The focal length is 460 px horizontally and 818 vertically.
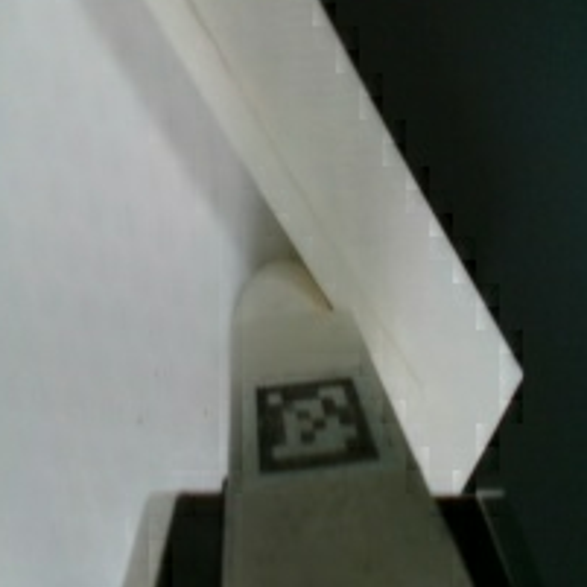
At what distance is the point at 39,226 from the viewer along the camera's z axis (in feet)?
0.43

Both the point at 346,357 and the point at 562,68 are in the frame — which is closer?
the point at 346,357

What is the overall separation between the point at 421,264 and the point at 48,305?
0.10 meters

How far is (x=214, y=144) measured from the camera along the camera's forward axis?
0.13 metres

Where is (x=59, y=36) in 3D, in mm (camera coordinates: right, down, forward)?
(-62, -39, 123)

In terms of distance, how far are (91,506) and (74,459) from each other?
0.034 ft

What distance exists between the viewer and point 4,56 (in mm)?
122

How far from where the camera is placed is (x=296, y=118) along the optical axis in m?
0.11

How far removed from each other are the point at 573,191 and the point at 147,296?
0.444ft

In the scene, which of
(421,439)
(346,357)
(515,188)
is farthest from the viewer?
(515,188)

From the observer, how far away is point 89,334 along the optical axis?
0.450 feet

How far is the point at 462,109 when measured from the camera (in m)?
0.14

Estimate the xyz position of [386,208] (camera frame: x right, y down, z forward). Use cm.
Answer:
(2.3, -1.2, 11.4)

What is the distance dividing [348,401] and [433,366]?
0.05 m

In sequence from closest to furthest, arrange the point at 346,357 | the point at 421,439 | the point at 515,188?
the point at 346,357, the point at 421,439, the point at 515,188

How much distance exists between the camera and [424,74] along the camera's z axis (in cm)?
13.7

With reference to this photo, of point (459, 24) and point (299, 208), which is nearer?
point (299, 208)

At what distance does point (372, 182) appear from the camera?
0.369ft

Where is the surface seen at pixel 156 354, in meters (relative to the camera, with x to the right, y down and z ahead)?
(-0.042, 0.010, 0.140)

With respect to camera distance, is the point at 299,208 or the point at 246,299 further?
the point at 246,299

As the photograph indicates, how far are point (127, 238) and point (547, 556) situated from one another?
159mm

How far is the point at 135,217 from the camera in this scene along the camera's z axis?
133 mm

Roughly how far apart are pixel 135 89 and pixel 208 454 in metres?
0.07
